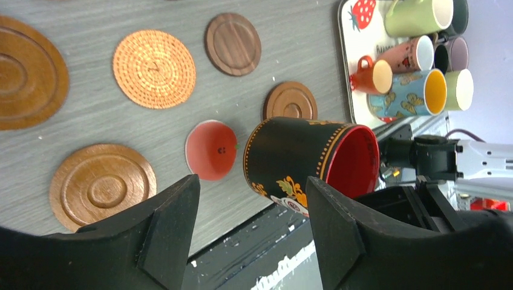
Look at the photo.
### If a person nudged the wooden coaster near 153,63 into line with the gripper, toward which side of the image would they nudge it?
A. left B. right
B.

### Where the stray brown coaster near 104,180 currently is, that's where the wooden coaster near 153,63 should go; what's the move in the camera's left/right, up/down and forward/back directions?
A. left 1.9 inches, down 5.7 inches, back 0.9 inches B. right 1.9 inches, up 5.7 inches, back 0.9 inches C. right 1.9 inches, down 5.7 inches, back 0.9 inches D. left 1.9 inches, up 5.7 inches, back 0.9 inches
A.

